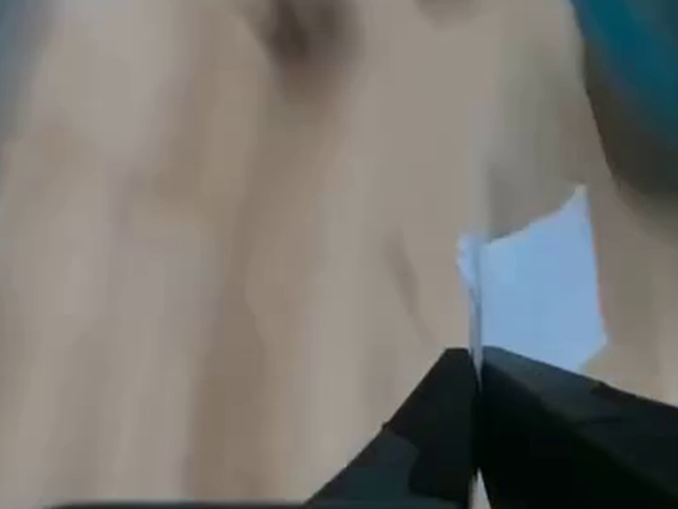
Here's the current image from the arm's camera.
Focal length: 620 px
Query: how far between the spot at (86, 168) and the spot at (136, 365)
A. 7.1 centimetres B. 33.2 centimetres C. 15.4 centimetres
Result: C
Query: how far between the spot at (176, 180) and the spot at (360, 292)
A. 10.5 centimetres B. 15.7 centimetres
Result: B
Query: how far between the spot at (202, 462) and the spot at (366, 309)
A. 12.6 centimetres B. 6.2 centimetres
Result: A
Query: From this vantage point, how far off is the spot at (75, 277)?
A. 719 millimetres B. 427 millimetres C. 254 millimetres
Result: B
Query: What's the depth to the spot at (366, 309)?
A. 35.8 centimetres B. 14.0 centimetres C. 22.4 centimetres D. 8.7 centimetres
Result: A
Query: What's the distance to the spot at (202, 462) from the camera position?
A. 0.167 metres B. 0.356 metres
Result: B
